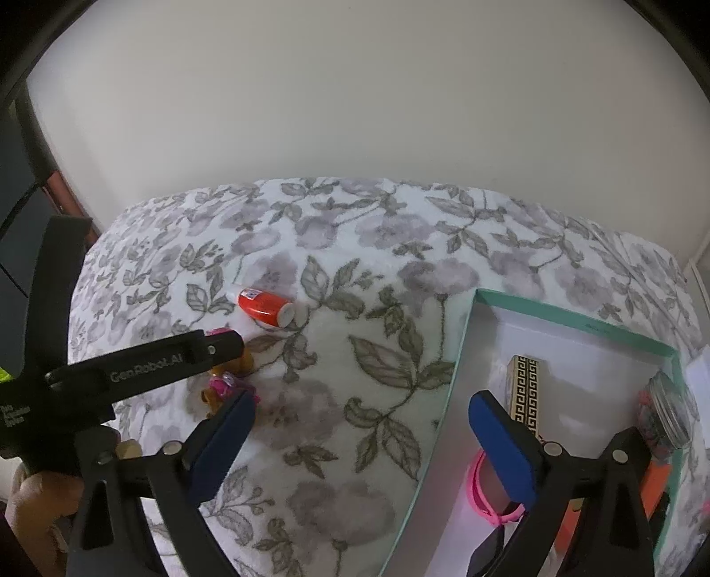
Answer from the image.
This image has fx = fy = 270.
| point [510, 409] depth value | 13.4cm. |
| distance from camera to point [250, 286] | 25.7cm. |
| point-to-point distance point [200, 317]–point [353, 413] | 18.6cm. |
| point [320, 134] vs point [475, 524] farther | Point [320, 134]. |
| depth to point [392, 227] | 27.4cm. |
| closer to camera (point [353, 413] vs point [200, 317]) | Point [353, 413]. |
